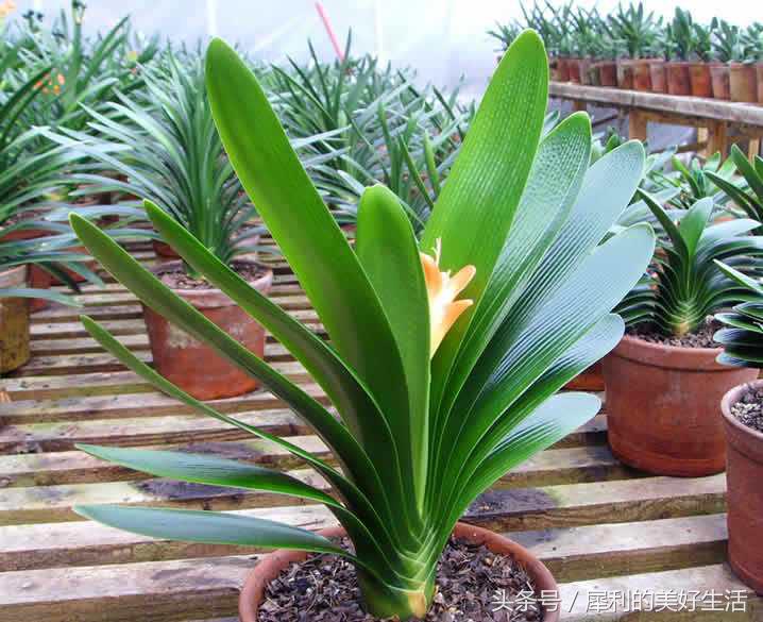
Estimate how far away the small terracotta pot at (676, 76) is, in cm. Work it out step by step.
Endpoints: (678, 61), (678, 95)
Real size ~ 14.8 cm
Size in pixels = 95 - 61 = 34 px
Focal length ~ 820 px
Distance from the camera = focal length * real size / size in pixels = 820 * 14.8 / 34 = 356.9 cm
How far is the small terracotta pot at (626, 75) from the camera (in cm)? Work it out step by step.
Endpoints: (624, 59), (625, 89)
Real size ~ 15.1 cm
Size in pixels = sqrt((625 - 624)**2 + (89 - 59)**2) = 30 px
Distance from the camera = focal length * real size / size in pixels = 820 * 15.1 / 30 = 412.7 cm
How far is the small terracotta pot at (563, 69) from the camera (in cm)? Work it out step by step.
Endpoints: (562, 57), (564, 81)
Real size ~ 14.3 cm
Size in pixels = sqrt((564 - 562)**2 + (81 - 57)**2) = 24 px
Distance from the camera = focal length * real size / size in pixels = 820 * 14.3 / 24 = 488.6 cm
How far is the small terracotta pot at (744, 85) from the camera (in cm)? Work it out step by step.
Endpoints: (742, 63), (742, 102)
Real size ~ 14.9 cm
Size in pixels = 102 - 63 = 39 px
Distance from the camera = focal length * real size / size in pixels = 820 * 14.9 / 39 = 313.3 cm
